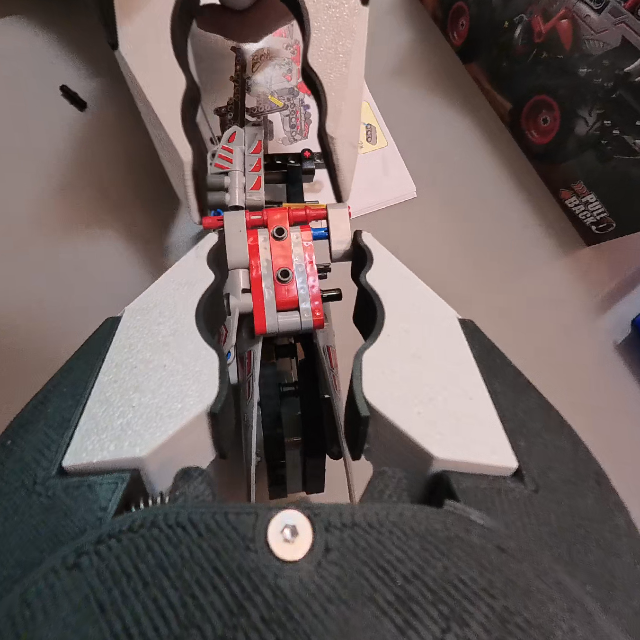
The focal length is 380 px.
What's the camera depth reading for point <324, 450>? Answer in m.
Approx. 0.17 m
I'm wondering how far point <134, 463> is from point <588, 387>. Answer in m.
Approx. 0.31 m
Which is more close to camera, point <553, 474> or point <588, 387>?
Point <553, 474>
